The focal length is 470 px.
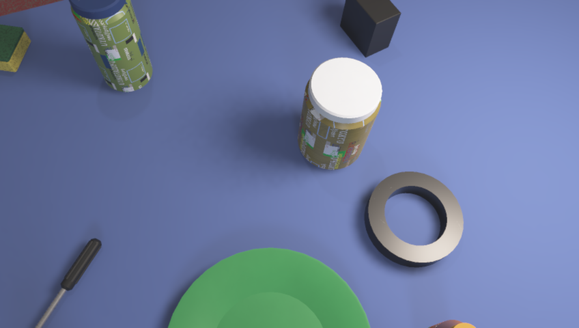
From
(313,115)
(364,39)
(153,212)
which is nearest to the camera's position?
(313,115)

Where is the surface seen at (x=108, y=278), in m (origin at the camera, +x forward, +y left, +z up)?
(0.529, 0.205, -0.130)

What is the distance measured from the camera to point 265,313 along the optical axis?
1.700ft

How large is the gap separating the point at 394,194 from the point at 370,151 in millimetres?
69

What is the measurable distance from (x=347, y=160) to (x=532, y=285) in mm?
264

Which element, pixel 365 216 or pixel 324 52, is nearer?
pixel 365 216

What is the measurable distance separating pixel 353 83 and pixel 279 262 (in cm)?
21.7

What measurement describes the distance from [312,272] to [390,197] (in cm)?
14.5

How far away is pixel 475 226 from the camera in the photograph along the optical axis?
58.3 centimetres

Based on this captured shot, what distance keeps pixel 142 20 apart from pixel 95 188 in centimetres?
27.3

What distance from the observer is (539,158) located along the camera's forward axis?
0.632m

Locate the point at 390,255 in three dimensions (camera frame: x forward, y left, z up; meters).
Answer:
(0.547, -0.119, -0.108)

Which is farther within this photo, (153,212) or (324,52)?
(324,52)

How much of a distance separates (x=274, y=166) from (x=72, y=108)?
0.923ft

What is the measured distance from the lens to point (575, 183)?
2.030ft

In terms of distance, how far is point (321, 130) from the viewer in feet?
1.712

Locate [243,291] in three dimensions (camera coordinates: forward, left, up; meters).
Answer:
(0.525, 0.052, -0.143)

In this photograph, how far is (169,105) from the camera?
0.633 m

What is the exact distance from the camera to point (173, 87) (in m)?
0.647

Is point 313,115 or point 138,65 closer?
point 313,115

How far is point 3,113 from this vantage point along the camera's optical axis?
61.3 cm

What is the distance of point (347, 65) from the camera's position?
52.1 centimetres

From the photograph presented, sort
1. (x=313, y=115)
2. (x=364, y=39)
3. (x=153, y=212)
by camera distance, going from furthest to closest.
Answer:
(x=364, y=39) → (x=153, y=212) → (x=313, y=115)
